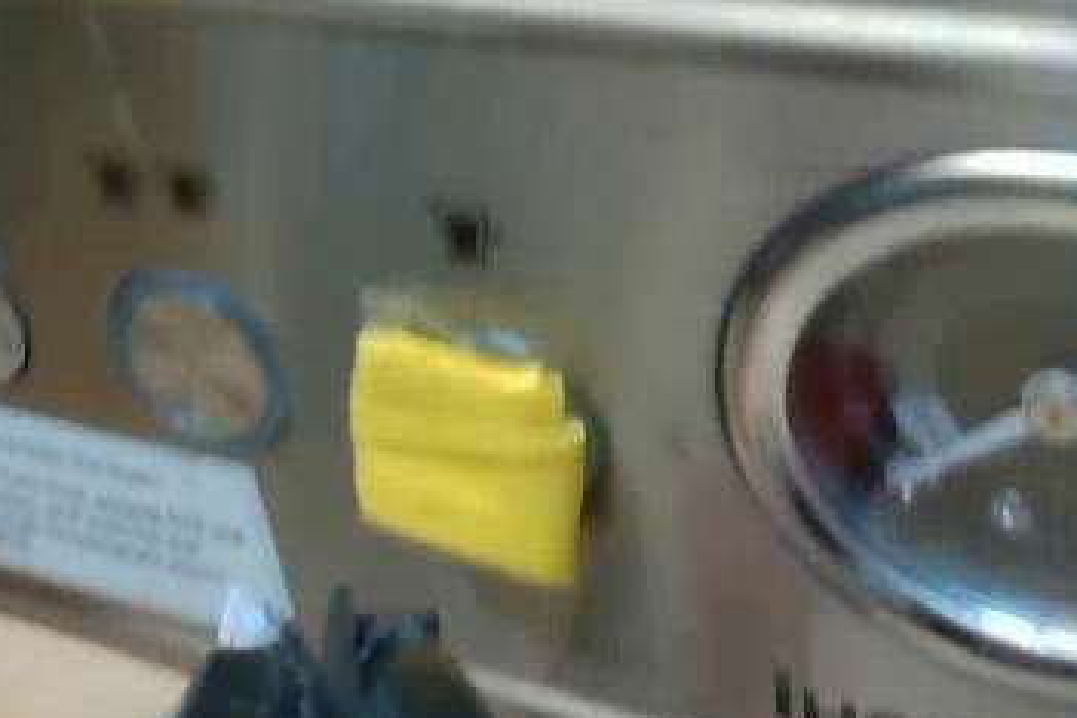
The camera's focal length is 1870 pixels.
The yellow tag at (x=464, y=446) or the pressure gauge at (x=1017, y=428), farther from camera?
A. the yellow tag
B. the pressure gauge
A
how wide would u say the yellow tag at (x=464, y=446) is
2.1 cm
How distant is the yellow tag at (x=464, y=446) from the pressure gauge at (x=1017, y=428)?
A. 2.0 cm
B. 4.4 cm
B
